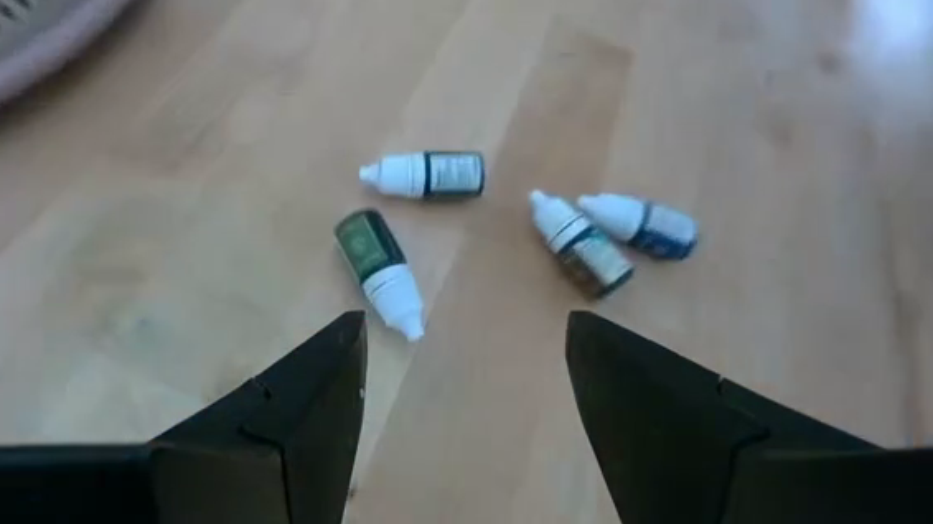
the white bottle @ (640, 223) from gripper fingertips (m)	0.133
forward reach from fingertips to the green label @ (358, 241) (m)	0.079
required lateral move for the green label @ (358, 241)	left
